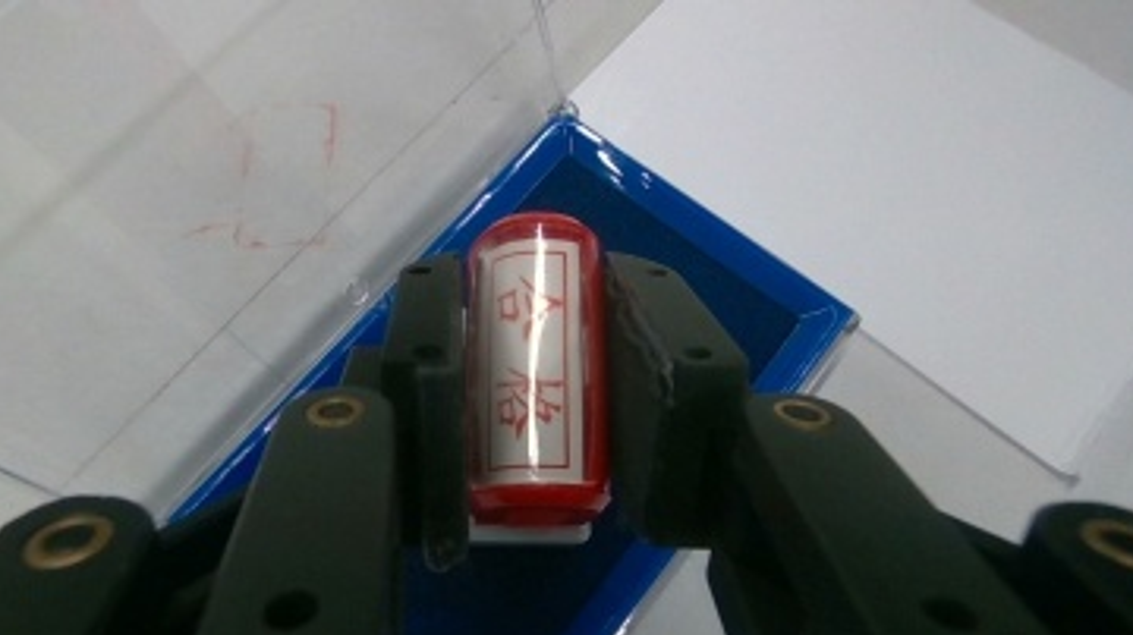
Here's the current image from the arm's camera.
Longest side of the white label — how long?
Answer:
I'd guess 3.7 centimeters.
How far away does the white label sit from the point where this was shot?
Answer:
Somewhere near 10.3 centimeters.
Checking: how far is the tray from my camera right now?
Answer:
I'd estimate 15.4 centimeters.
